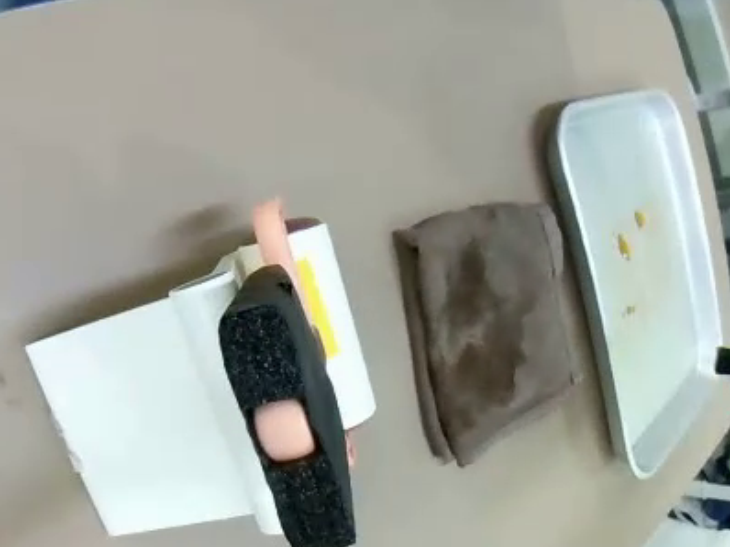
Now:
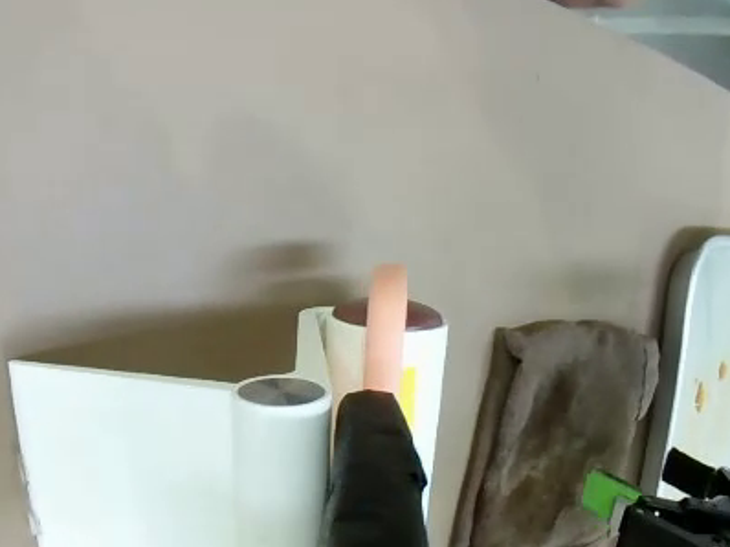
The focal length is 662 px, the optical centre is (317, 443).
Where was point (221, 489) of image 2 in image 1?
[189, 369]
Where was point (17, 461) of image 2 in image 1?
[50, 418]
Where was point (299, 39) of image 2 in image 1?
[158, 68]
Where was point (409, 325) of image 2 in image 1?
[291, 230]
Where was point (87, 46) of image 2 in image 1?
[13, 121]
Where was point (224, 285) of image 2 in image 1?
[162, 254]
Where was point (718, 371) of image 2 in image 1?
[634, 221]
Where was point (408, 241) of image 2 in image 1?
[292, 184]
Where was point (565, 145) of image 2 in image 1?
[401, 74]
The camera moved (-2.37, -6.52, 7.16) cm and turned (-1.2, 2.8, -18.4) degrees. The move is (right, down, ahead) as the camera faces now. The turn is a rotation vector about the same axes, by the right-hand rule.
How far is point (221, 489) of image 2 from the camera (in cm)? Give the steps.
Same point in image 1: (189, 369)
Lens distortion: small
With the camera's turn undone = (189, 369) rotated by (1.2, -2.8, 18.4) degrees = (188, 312)
Shift in y = 312 − 489 = -177 px
Pixels from centre = 312 − 443 = -131 px
Depth = (focal length × move down − pixels from centre × move ahead) / shift = (662 × (-6.52) − (-131) × 7.16) / (-177) = (-4316.24 − (-937.96)) / (-177) = -3378.28 / (-177) = 19.1 cm
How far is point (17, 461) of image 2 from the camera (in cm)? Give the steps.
Same point in image 1: (50, 418)
Lens distortion: too large to triangulate
Estimated depth ≈ 21.5 cm
